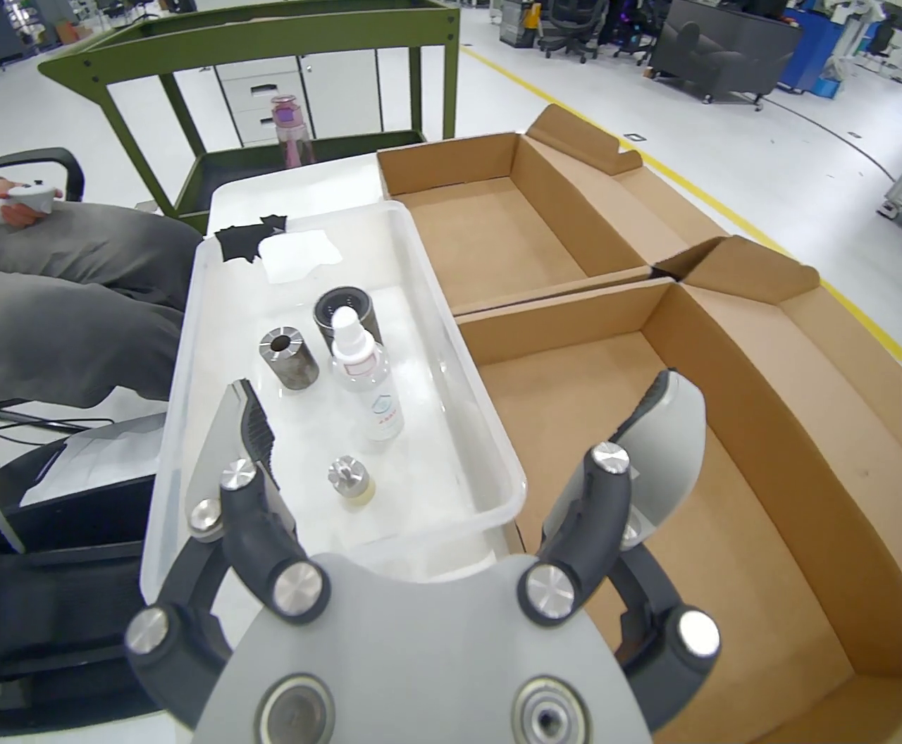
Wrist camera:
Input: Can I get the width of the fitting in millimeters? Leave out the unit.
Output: 26
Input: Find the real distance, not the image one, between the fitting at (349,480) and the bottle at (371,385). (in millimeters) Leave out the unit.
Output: 75
